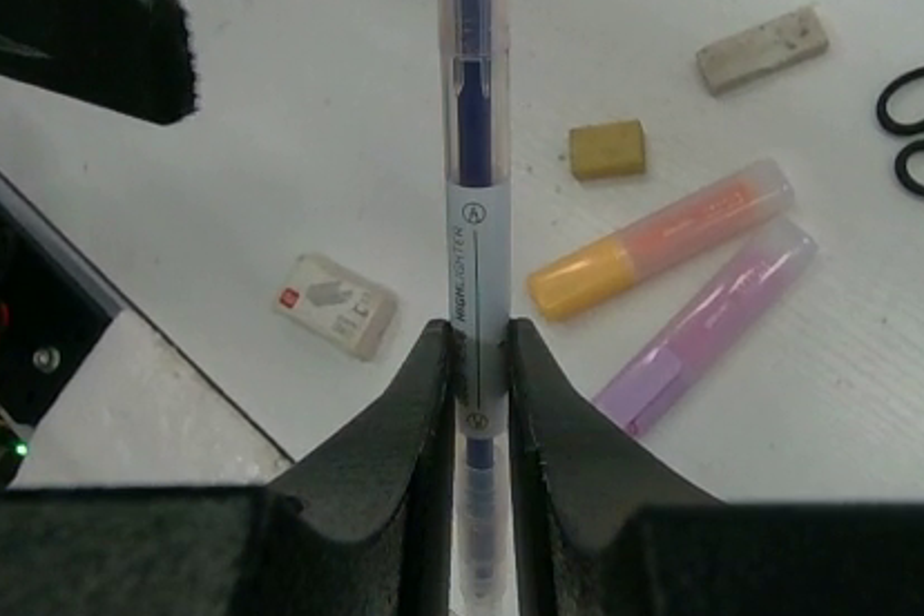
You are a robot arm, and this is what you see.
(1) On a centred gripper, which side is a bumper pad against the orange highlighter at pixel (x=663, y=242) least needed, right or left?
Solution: Left
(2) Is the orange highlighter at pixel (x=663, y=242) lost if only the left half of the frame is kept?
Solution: Yes
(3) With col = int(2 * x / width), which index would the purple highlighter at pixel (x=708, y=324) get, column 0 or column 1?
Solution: Column 1
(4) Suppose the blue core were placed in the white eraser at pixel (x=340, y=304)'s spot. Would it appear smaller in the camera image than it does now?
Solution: Yes
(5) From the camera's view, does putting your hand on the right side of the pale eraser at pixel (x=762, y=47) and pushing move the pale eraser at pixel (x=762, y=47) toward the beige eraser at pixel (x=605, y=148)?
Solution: Yes
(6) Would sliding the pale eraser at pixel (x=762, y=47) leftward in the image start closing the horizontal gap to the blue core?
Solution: Yes
